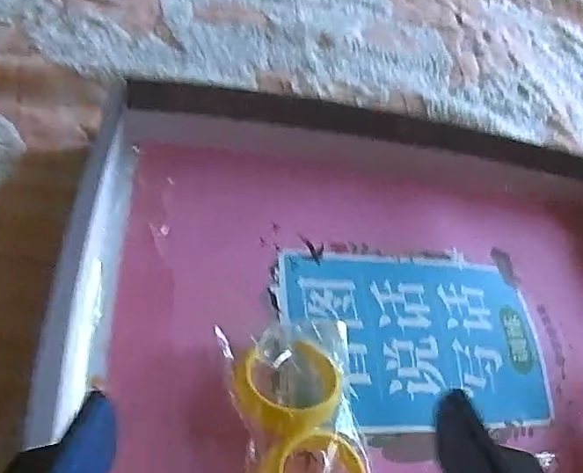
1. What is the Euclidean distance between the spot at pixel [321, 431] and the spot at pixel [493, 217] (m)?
0.172 meters
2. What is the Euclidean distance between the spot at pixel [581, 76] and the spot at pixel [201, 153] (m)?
0.422 meters
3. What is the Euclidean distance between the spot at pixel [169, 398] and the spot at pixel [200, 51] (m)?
0.224 meters
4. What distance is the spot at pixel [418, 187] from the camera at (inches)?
11.3 inches
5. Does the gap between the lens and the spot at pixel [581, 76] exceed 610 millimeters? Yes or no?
No
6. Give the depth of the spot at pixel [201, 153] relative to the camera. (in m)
0.263 meters
